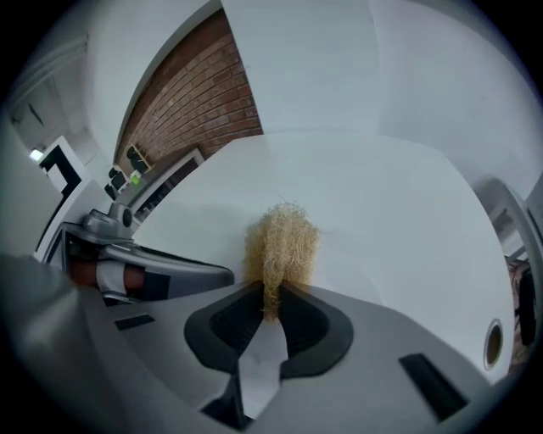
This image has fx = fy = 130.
Relative to the camera, the point at 181,184 sits at a depth of 33 cm.
From the camera's viewpoint, the closer of the point at 204,253 and the point at 342,286 is the point at 342,286.
From the lens, the point at 264,307 is about 9 cm away.
Comparing the point at 220,147 and the point at 229,209, the smaller distance from the camera belongs to the point at 229,209.
